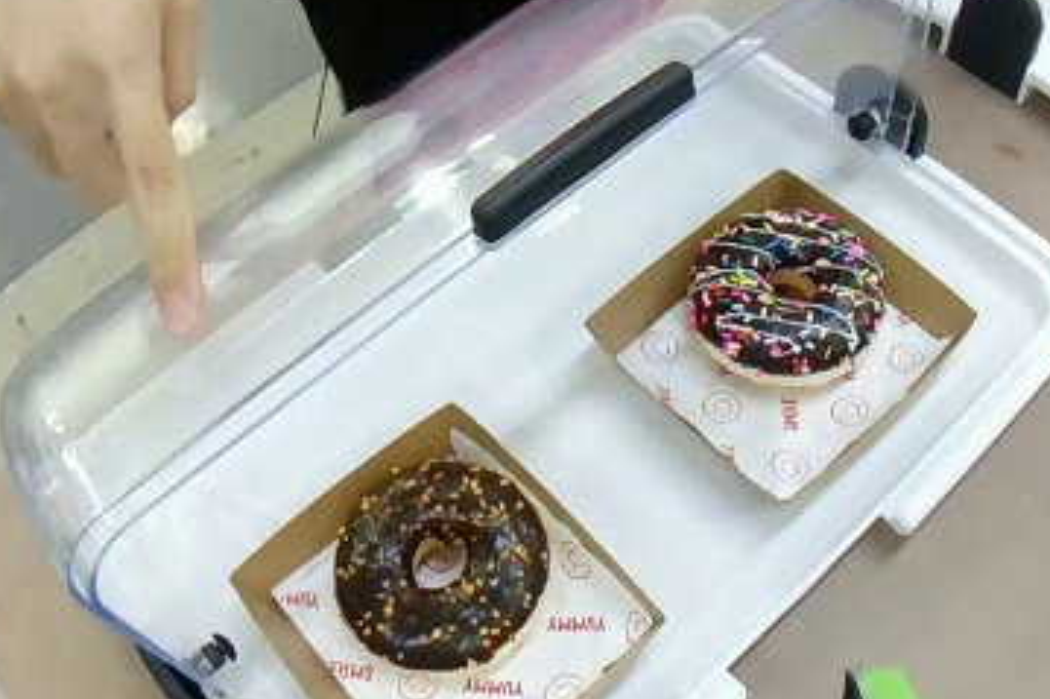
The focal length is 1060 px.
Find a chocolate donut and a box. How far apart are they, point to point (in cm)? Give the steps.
Chocolate donut: pixel (443, 501), depth ~ 44.3 cm
Box: pixel (305, 536), depth ~ 46.2 cm
Difference across the image ~ 6.6 cm
Depth difference = 46.2 - 44.3 = 1.9 cm
Straight-line distance = sqrt(difference across the image**2 + depth difference**2) = sqrt(6.6**2 + 1.9**2) = 6.9 cm
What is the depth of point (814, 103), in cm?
55.2
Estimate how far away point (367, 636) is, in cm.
43.1
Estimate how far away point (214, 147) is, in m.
1.852
